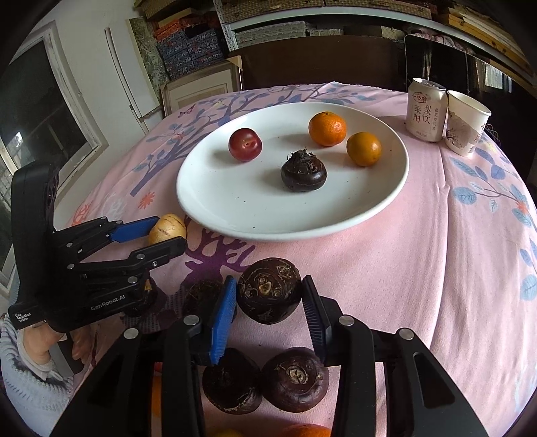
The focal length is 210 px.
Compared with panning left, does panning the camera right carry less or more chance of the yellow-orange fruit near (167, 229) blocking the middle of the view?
less

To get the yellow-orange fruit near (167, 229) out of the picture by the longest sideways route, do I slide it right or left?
right

